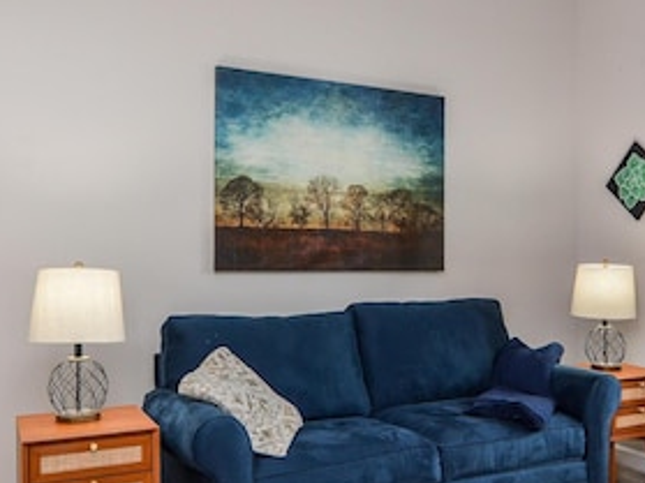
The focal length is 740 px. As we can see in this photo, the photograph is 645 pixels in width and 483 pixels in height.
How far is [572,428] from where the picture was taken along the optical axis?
304cm

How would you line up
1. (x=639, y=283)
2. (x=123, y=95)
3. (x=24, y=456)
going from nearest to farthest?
(x=24, y=456) → (x=123, y=95) → (x=639, y=283)

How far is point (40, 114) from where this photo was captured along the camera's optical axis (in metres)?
3.13

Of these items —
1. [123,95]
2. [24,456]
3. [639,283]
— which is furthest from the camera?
[639,283]

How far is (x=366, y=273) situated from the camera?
3.75 m

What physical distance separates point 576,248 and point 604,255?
0.73 ft

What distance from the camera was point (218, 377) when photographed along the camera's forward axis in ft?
8.94

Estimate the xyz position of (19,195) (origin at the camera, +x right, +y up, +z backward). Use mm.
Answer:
(-1225, 184, -3091)

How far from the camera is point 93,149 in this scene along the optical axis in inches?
126

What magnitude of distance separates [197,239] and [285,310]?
0.55 m

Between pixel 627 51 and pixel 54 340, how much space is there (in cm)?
333

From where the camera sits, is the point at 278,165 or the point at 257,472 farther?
the point at 278,165

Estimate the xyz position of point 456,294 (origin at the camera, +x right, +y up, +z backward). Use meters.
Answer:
(0.74, -0.29, -3.99)

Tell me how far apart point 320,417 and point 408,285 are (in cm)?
104

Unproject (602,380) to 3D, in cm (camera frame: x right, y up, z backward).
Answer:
(120, -59, -307)

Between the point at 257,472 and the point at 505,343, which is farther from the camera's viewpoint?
the point at 505,343

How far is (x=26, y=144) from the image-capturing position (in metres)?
3.11

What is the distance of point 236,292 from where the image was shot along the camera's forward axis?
3456mm

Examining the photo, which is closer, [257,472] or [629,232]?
[257,472]

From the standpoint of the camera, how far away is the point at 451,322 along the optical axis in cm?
356

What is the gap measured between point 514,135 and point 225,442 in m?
2.65

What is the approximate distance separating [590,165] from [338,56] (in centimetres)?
167

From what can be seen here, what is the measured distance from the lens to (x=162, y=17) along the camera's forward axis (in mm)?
3356
